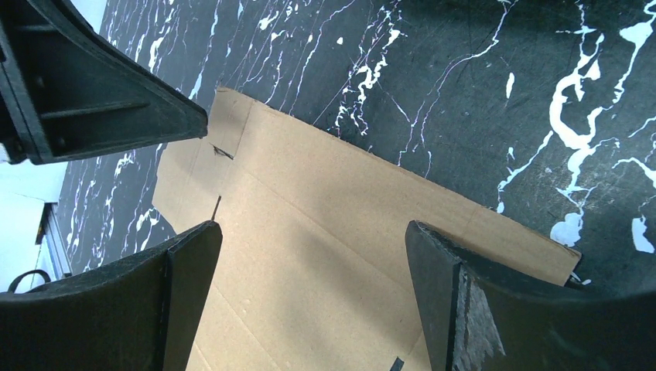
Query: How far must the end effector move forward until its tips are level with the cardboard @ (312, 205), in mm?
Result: Approximately 37 millimetres.
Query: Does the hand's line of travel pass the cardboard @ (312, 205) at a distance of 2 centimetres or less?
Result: no
